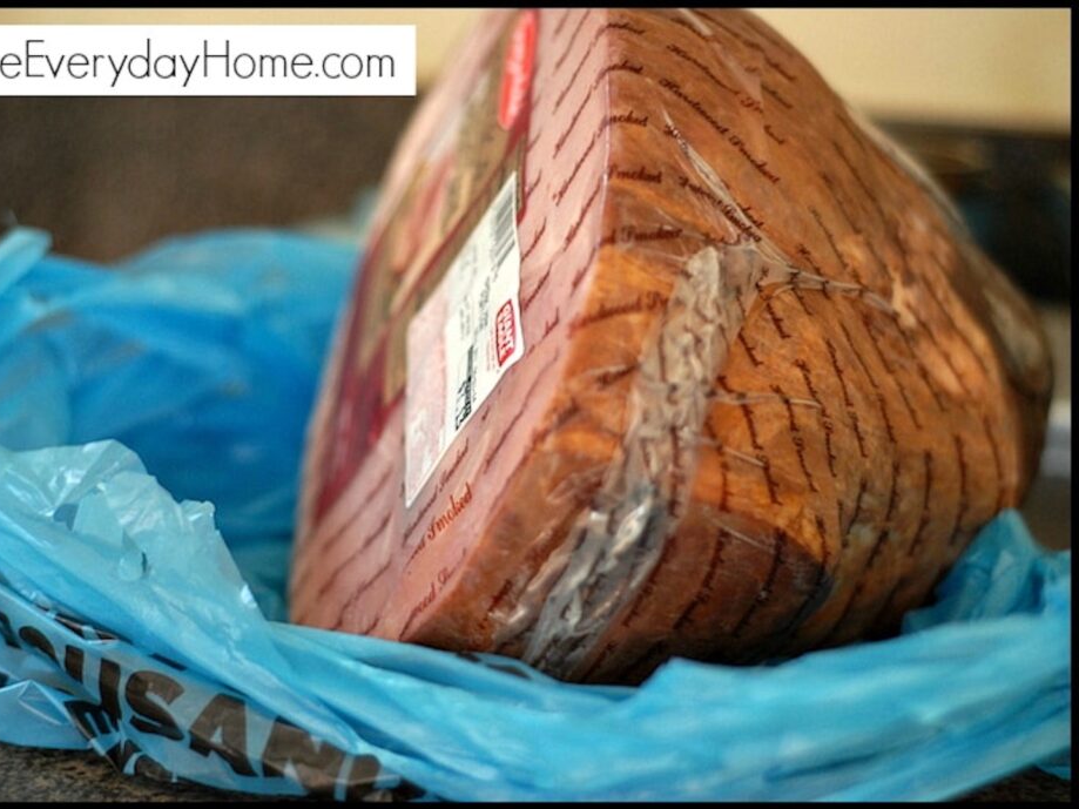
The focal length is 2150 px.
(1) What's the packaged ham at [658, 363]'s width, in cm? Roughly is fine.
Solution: 18 centimetres
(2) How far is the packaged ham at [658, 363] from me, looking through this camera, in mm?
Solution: 558 millimetres
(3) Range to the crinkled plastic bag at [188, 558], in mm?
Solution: 598 millimetres
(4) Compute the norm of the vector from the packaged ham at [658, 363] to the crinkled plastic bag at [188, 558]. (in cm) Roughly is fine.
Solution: 14 centimetres
